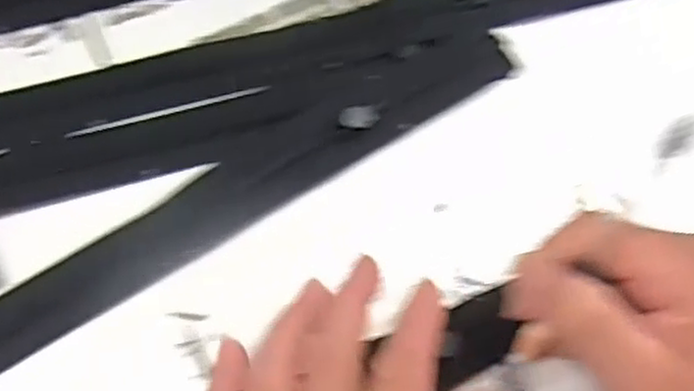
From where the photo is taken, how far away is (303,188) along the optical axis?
13.27 inches

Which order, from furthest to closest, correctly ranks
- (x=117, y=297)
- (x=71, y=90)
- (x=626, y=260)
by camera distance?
(x=71, y=90), (x=117, y=297), (x=626, y=260)

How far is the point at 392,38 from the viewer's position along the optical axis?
1.197ft

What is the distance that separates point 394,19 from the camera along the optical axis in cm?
37.1

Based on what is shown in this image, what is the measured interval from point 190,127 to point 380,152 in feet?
0.291

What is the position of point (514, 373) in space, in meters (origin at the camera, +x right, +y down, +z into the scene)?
(0.069, 0.074, 0.314)

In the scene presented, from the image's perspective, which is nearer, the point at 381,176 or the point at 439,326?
the point at 439,326

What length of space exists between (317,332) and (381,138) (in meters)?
0.113

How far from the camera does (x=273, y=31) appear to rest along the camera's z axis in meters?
0.373

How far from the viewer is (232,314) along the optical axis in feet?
1.023

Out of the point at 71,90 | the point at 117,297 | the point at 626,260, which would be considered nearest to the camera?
the point at 626,260

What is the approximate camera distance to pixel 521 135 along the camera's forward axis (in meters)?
0.356

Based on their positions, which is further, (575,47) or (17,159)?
(575,47)

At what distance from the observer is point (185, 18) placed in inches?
14.63

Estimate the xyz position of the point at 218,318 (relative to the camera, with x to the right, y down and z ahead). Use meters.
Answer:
(-0.054, 0.052, 0.311)

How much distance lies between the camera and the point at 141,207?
0.331 metres

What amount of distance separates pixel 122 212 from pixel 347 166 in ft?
0.340

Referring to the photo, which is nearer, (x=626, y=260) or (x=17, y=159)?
(x=626, y=260)

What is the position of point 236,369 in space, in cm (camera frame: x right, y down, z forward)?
(-4.2, 6.5, 27.6)

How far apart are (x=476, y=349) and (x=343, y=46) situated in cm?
15.5

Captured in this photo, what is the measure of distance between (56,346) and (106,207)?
0.212 ft

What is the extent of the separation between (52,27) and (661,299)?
0.296 meters

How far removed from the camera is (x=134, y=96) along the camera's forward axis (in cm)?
35.4
